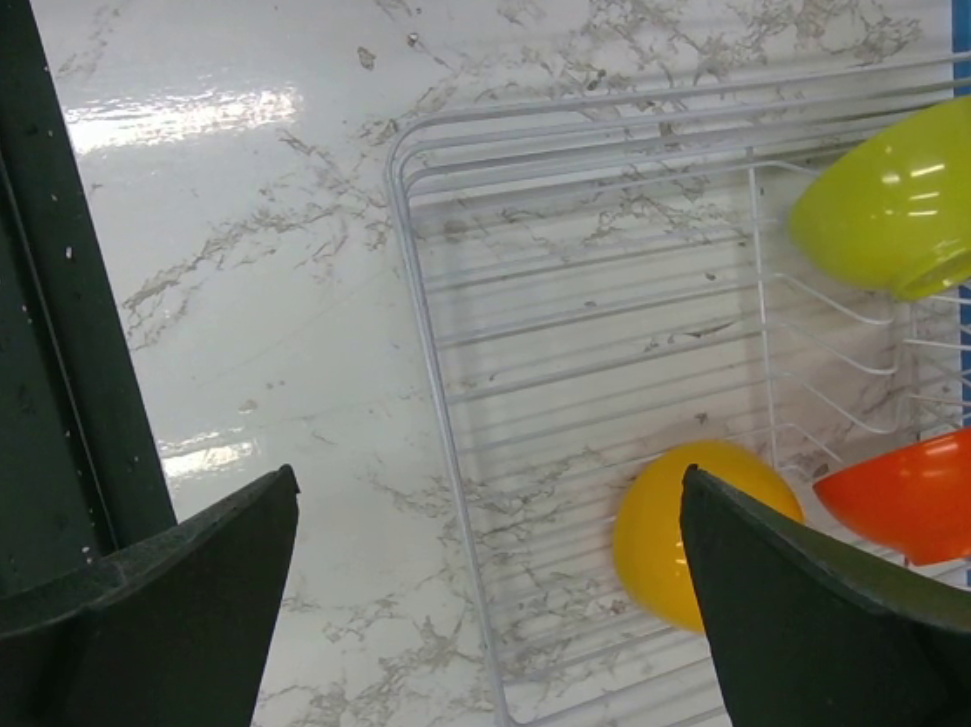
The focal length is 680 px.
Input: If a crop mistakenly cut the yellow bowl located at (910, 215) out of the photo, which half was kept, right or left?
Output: left
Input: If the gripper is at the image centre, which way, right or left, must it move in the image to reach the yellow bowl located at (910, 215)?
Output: right
